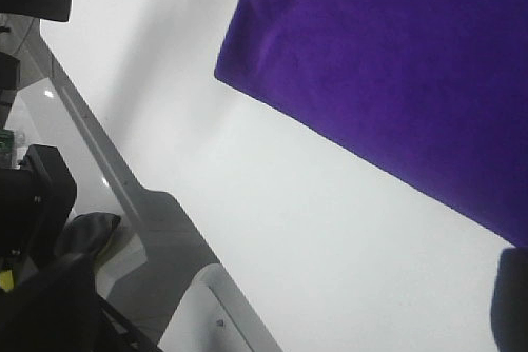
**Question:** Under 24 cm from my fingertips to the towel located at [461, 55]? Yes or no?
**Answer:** Yes

